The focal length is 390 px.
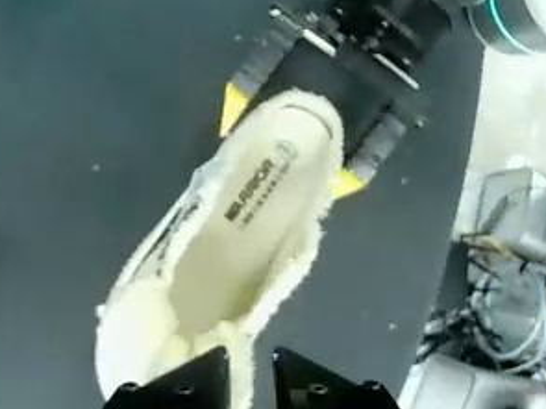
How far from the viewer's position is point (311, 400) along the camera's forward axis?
8.4 cm

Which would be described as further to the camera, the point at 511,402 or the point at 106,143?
the point at 511,402

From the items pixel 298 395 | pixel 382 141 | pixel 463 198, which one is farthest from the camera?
pixel 463 198

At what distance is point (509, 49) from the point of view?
1.117 feet

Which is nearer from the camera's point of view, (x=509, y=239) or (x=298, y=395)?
(x=298, y=395)

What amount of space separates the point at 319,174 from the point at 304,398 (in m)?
0.20

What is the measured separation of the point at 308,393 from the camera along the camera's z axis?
87 millimetres

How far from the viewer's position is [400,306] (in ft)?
1.05

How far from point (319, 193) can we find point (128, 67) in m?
0.18

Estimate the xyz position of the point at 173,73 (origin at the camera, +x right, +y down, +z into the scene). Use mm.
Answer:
(-80, -107, 298)

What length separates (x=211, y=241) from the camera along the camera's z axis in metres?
0.27

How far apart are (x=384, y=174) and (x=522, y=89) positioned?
145.8cm

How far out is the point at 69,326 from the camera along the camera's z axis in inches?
10.28

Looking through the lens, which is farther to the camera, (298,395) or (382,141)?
(382,141)

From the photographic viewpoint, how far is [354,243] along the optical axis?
1.034 ft

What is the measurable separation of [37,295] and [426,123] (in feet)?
1.21

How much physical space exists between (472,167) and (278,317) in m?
1.16

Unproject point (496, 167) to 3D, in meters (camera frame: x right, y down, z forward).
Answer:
(0.809, -0.136, 1.247)

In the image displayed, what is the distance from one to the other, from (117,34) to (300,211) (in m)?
0.21

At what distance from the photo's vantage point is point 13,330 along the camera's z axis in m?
0.25

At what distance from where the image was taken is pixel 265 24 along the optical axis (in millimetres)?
318

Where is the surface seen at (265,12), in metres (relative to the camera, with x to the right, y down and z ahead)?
(-0.005, -0.172, 0.320)

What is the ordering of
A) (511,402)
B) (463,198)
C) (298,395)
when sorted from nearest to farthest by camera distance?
(298,395) < (511,402) < (463,198)
